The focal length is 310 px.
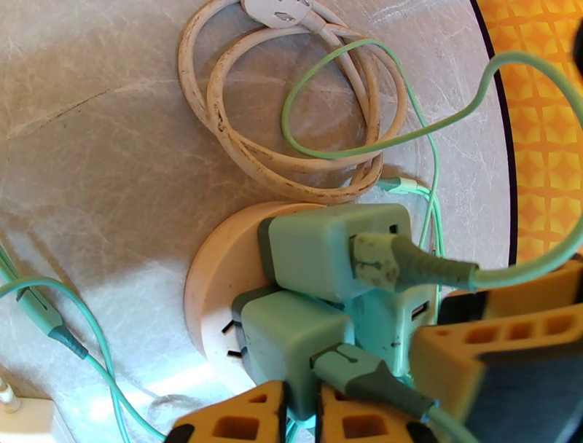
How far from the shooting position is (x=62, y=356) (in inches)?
3.95

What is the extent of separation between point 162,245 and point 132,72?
0.263 ft

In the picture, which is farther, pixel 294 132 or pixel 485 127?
pixel 485 127

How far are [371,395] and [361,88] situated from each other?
0.169 metres

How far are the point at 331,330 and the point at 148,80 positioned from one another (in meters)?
0.125

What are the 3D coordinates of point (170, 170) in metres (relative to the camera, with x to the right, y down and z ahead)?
(-0.054, -0.028, 0.124)

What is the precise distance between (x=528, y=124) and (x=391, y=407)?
20.34 inches

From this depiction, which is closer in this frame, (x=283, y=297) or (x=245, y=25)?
(x=283, y=297)

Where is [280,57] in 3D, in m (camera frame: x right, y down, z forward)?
(-0.008, -0.094, 0.145)

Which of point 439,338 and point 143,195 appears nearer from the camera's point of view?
point 439,338

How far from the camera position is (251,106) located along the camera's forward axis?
14.1 centimetres

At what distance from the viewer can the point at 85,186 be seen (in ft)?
0.341

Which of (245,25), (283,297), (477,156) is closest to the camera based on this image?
(283,297)

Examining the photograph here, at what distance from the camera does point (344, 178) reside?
6.96 inches

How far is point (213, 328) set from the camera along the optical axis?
0.377 ft

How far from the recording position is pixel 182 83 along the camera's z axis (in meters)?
0.119

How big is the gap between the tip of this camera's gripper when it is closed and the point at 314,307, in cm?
2.6

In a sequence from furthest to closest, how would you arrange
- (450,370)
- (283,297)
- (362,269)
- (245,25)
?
1. (245,25)
2. (283,297)
3. (362,269)
4. (450,370)

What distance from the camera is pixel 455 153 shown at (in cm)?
24.9

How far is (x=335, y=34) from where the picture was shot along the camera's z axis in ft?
0.495

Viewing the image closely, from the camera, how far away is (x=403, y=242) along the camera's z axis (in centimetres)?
7.8

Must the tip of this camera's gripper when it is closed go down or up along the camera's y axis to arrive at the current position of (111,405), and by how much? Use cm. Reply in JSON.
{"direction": "down", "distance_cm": 3.9}

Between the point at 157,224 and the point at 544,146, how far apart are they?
536 millimetres

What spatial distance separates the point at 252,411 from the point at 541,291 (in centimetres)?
10.2

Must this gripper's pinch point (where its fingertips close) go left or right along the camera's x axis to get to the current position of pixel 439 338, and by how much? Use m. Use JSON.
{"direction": "right", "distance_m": 0.039}

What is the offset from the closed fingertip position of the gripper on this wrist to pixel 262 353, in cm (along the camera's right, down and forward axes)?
(-1.3, -0.9, 0.7)

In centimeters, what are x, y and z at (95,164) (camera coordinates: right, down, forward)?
(-8.3, -2.9, 10.5)
